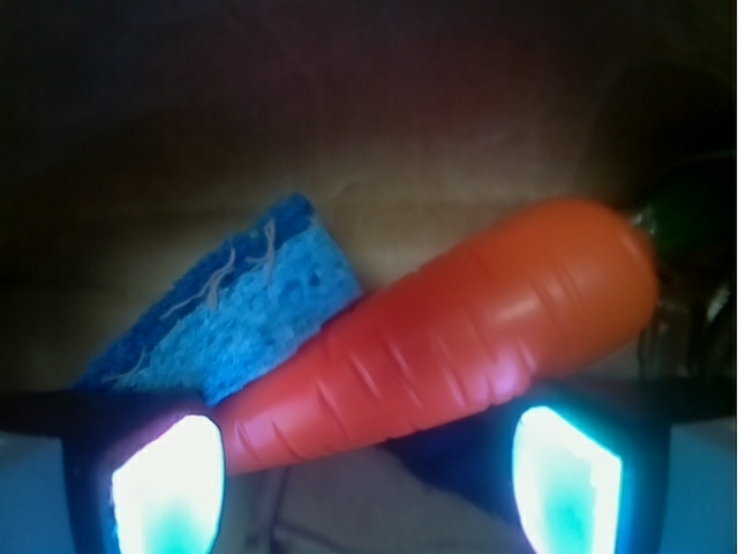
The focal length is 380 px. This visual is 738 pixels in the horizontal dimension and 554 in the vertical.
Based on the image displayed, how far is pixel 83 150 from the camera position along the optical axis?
102 mm

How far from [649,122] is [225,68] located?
0.354 ft

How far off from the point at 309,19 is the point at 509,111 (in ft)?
0.182

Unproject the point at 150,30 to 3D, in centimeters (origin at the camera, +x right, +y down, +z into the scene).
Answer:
(-5.5, -6.9, 9.7)

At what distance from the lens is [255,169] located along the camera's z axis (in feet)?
0.321

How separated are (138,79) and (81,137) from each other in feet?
0.077

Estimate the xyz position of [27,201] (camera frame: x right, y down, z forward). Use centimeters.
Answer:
(-9.4, -2.4, 10.3)

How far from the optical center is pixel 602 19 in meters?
0.086

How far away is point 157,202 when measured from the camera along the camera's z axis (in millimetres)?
100

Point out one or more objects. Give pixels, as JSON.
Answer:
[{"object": "orange carrot", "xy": [460, 328]}]

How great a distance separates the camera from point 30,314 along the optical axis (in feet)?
0.337

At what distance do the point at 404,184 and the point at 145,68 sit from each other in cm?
7.7

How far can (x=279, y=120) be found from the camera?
0.317 ft

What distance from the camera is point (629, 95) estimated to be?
0.285 feet

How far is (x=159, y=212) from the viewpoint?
0.329 ft
